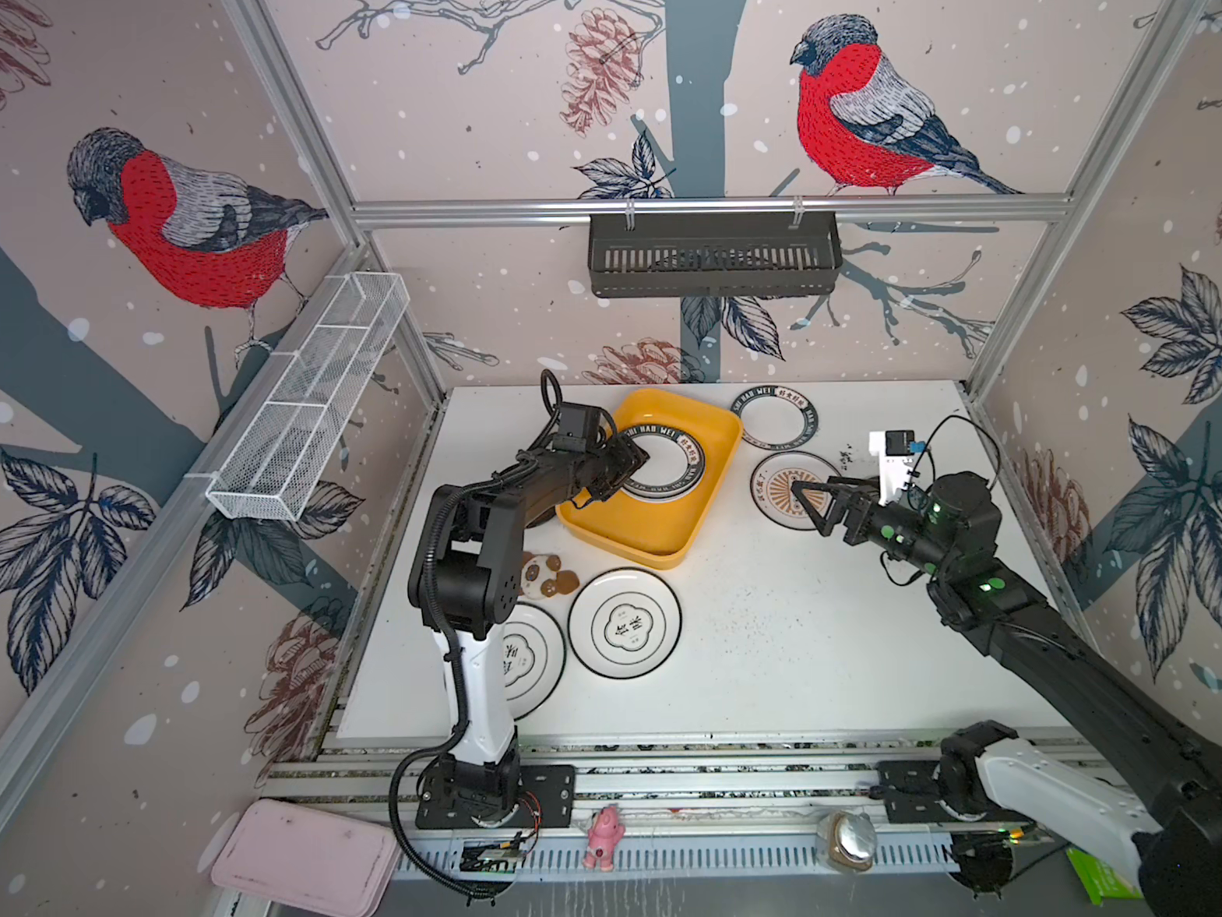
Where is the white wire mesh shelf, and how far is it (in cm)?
(369, 305), 93.9 cm
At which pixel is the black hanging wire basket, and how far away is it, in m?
(796, 252), 0.954 m
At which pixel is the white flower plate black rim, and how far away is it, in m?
(625, 622), 0.894 m
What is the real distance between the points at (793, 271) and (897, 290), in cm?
28.2
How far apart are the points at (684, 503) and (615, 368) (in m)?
0.375
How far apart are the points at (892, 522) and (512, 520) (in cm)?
42.9
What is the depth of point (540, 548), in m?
0.986
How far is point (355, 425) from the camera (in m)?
0.997
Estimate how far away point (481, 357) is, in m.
1.205
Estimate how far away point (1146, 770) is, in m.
0.432
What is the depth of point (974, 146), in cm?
89.2
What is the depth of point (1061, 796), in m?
0.537
